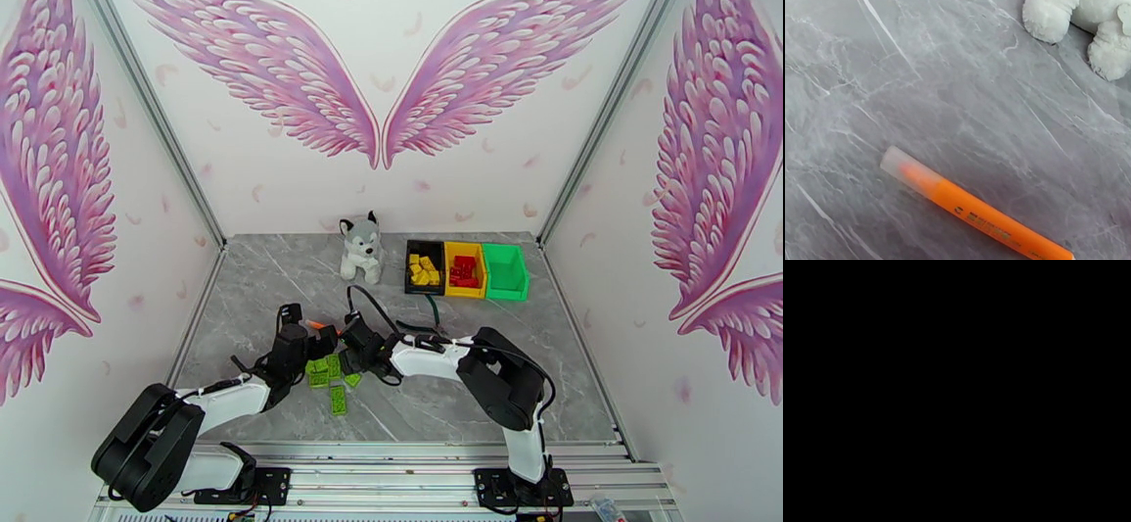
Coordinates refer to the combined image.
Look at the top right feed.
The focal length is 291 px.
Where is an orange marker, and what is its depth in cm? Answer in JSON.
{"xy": [976, 209], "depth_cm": 15.9}
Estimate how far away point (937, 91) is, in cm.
20.3
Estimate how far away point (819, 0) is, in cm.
20.3
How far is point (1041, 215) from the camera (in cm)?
18.8
